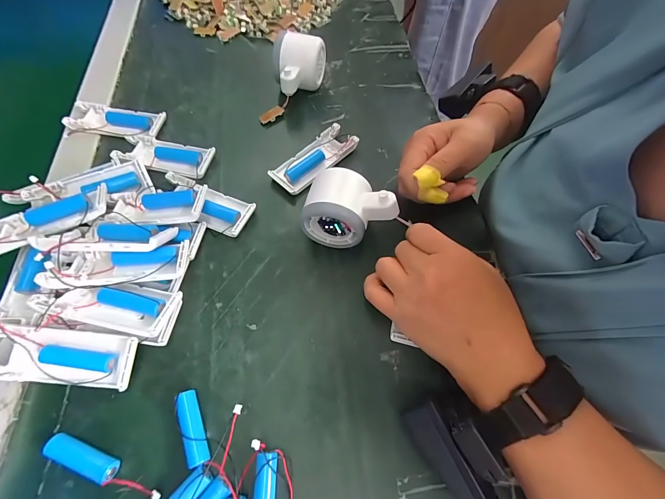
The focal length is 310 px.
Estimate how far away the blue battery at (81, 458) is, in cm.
21.4
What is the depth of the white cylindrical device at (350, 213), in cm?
28.6
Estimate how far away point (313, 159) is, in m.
0.342
